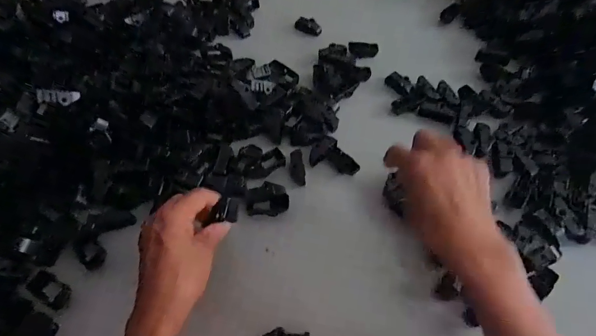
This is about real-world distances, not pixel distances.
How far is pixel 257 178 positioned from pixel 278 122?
0.293ft

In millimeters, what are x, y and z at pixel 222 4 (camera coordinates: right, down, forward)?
(-131, -283, 586)

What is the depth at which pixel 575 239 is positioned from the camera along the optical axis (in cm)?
36.2

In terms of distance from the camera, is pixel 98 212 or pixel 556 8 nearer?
pixel 98 212

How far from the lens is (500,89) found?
18.52 inches

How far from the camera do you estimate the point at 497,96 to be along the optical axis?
46.2cm

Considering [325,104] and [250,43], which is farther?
[250,43]

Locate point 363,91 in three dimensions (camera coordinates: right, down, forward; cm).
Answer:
(9.3, -10.8, 48.0)

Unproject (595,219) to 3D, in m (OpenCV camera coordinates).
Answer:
(0.321, 0.055, 0.364)

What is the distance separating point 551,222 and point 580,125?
134 mm

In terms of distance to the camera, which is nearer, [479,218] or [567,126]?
[479,218]

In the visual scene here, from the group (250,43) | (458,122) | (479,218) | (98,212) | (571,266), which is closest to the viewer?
(479,218)

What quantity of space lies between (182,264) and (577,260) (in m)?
0.386

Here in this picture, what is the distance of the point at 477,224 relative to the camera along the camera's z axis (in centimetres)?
26.1

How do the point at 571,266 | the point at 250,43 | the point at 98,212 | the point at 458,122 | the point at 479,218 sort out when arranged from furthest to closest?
the point at 250,43
the point at 458,122
the point at 98,212
the point at 571,266
the point at 479,218

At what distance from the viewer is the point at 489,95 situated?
0.463 metres

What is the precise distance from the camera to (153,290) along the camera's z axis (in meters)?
0.270

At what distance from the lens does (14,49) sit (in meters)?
0.489

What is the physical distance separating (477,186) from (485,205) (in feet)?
0.054

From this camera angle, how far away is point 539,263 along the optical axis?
34.2cm

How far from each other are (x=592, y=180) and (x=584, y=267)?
0.112m

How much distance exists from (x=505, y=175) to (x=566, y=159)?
2.95 inches

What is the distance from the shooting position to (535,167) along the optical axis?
399mm
